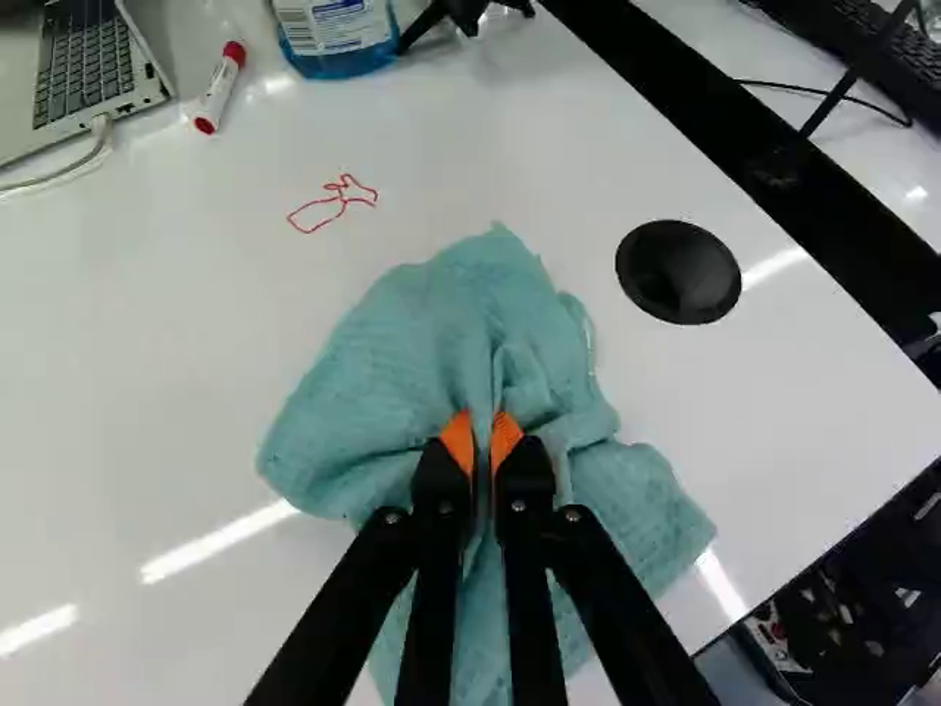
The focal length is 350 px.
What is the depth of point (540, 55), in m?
0.349
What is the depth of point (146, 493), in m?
0.200
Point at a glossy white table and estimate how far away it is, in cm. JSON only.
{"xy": [147, 369], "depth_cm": 22.8}
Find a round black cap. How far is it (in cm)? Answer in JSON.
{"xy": [680, 274], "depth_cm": 25.2}
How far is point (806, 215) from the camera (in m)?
0.308
